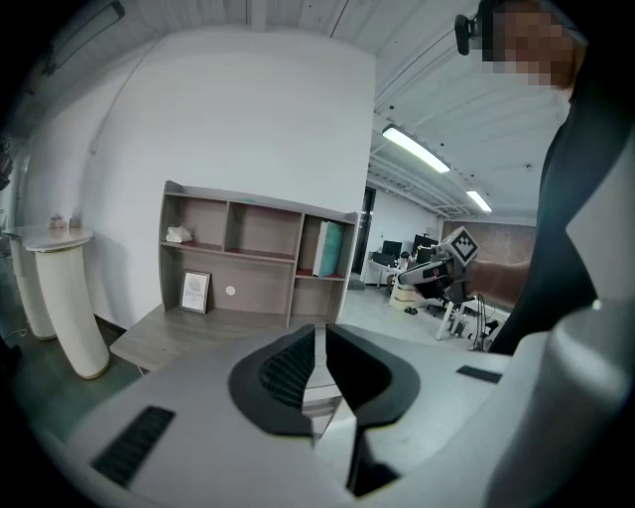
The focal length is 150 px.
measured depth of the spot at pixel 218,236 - 64 centimeters.
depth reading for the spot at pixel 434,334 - 185 centimeters.
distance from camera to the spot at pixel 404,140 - 136 centimeters.
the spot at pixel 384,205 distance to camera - 379 centimeters.
